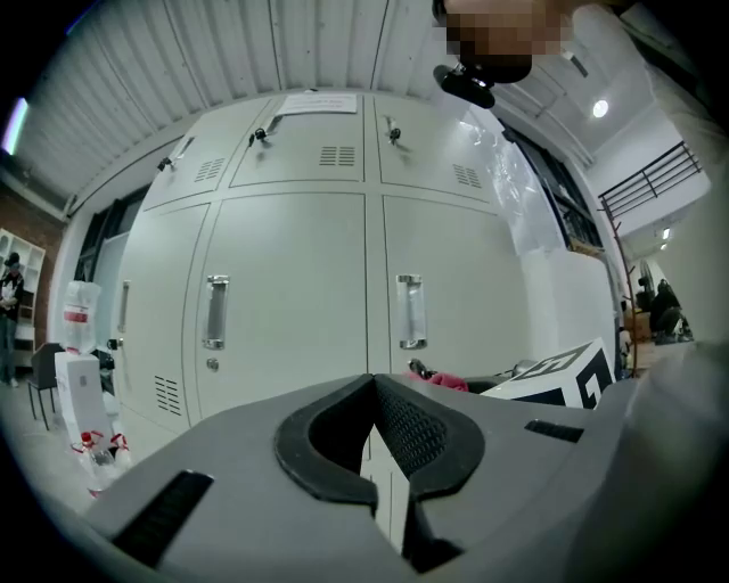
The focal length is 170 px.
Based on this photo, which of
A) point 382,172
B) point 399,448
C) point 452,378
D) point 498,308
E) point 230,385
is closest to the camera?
point 399,448

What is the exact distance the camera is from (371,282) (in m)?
0.243

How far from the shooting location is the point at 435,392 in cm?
8.1

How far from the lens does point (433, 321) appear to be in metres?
0.244

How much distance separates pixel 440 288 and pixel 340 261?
0.517ft

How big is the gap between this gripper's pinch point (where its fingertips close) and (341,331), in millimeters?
122

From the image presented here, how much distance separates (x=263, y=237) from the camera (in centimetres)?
23.5

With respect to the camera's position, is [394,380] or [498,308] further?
[498,308]

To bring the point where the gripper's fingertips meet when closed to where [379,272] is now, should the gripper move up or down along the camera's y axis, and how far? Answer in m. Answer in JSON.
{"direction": "up", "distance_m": 0.078}

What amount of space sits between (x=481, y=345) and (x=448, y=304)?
9.2 centimetres

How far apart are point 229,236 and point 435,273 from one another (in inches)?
13.28

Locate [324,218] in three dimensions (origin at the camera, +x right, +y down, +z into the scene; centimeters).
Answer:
(-7.0, -11.3, 25.5)

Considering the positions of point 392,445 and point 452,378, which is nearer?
point 392,445

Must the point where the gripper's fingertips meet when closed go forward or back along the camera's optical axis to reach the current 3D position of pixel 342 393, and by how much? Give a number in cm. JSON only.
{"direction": "back", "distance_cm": 2.8}

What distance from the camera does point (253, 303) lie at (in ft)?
0.702

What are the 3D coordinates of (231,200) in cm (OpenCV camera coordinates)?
(-24.5, -16.0, 24.1)

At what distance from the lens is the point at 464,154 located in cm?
34.7

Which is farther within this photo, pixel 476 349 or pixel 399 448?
pixel 476 349

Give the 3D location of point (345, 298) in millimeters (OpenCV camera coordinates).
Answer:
(-31, 12, 233)

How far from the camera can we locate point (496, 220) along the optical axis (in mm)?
309

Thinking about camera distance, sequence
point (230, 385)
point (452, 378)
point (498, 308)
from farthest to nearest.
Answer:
point (498, 308) > point (230, 385) > point (452, 378)

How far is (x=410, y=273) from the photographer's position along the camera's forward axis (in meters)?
0.254

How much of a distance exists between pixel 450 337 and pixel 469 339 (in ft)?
0.123

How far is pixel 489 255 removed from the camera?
0.285 meters

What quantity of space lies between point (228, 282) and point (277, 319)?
9.8cm

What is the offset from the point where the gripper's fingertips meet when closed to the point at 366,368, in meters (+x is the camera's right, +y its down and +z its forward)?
(-0.011, 0.051, 0.108)

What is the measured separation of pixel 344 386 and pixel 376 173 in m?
0.340
